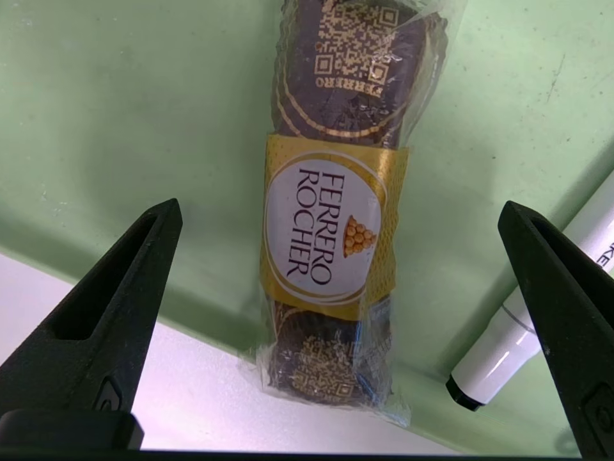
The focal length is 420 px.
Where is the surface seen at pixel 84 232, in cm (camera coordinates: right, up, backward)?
(-7.5, -0.1, -13.9)

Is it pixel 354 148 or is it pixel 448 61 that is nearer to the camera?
pixel 354 148

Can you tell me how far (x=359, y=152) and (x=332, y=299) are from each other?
3.6 centimetres

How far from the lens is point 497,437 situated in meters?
0.17

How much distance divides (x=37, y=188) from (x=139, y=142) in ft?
0.12

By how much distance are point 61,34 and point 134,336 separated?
0.09 m

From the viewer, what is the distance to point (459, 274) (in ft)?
0.47

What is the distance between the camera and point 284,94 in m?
0.10

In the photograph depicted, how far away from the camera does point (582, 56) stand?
12.4 centimetres

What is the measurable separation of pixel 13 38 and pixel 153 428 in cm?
14.7

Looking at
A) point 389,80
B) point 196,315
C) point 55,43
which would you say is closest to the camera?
point 389,80

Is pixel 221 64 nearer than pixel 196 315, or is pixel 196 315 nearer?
pixel 221 64

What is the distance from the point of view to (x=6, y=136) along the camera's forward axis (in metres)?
0.13

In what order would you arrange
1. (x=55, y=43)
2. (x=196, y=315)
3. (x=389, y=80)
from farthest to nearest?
(x=196, y=315)
(x=55, y=43)
(x=389, y=80)

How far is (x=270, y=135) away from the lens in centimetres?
10.7

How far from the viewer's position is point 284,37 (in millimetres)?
104

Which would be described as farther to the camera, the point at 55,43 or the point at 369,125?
the point at 55,43

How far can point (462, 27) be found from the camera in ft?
0.40

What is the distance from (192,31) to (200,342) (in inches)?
4.17

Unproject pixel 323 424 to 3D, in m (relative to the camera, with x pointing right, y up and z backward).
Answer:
(0.007, -0.079, -0.167)

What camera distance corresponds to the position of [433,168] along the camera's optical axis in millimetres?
133

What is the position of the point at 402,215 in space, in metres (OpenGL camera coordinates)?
(0.032, 0.005, -0.138)

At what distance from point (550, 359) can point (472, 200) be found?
6.0 centimetres
